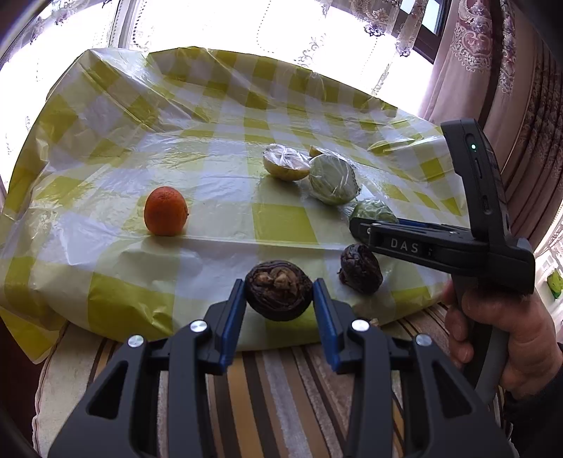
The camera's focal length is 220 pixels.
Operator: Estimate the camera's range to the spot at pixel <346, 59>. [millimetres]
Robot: Estimated at 501 mm.
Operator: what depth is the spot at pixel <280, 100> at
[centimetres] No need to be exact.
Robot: About 52 cm from the camera.
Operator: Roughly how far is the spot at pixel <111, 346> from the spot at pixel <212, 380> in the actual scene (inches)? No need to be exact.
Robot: That's roughly 3 in.
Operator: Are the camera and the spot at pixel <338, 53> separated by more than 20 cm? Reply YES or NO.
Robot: YES.
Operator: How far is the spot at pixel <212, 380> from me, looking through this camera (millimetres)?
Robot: Somewhere near 95 mm.
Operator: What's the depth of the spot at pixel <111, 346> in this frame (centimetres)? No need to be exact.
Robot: It's roughly 9 cm from the lens.
